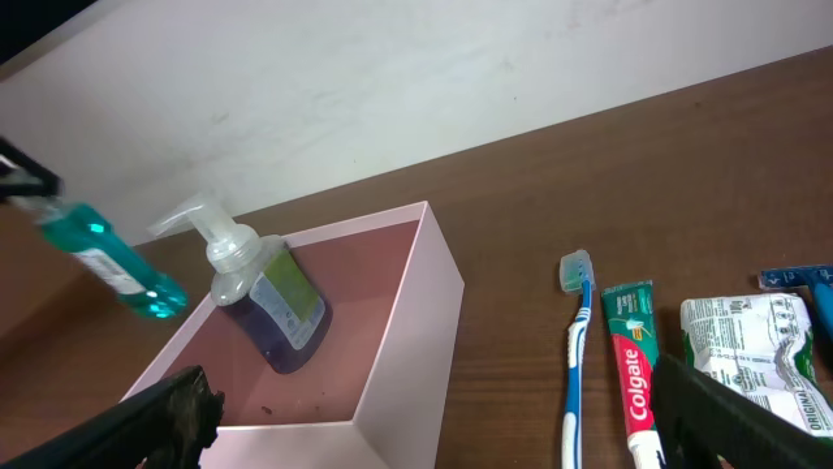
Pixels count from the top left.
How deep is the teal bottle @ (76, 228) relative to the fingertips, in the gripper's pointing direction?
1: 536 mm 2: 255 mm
2
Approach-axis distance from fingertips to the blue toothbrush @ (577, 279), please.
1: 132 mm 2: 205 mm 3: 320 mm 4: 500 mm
2
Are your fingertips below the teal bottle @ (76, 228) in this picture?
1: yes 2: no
1
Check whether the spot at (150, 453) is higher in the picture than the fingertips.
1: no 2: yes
1
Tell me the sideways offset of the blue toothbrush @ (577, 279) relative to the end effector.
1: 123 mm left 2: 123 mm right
2
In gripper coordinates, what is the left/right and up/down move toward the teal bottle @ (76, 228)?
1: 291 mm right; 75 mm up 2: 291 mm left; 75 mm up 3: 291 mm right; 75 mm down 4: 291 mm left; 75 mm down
4
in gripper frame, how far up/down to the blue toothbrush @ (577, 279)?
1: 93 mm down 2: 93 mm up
1
